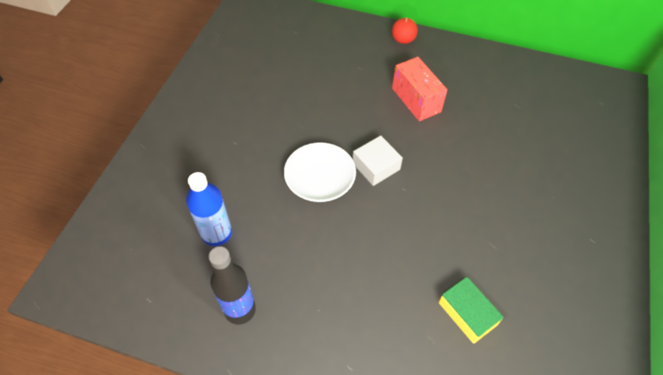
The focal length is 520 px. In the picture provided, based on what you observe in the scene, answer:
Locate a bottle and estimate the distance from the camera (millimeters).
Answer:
[208,211], 941 millimeters

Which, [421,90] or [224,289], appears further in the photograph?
[421,90]

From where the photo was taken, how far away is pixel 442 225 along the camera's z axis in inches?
42.68

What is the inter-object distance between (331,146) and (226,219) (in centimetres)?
29.1

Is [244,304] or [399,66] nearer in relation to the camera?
[244,304]

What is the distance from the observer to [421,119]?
1239 mm

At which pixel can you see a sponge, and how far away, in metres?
[470, 309], 0.943 metres

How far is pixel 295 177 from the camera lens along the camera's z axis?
3.713ft

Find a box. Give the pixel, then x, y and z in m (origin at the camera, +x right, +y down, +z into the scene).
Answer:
(377,160), at (0.098, -0.058, 1.118)

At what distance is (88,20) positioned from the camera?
239.3cm

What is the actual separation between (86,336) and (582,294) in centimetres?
93.5

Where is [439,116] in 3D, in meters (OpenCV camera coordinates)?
(0.259, -0.169, 1.246)

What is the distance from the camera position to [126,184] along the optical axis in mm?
1131

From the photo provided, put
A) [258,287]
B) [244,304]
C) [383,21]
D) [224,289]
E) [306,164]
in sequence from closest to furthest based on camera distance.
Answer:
[224,289] → [244,304] → [258,287] → [306,164] → [383,21]

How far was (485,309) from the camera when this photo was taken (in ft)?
3.094

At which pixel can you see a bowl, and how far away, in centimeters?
(320, 172), 114.9 centimeters

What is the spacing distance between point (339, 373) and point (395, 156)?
46.2 centimetres

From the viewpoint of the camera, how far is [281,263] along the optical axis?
1.033 m

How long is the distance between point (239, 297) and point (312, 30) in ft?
2.699

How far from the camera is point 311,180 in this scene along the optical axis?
3.733 feet

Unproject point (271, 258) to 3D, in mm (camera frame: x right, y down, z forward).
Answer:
(-119, 141, 1039)
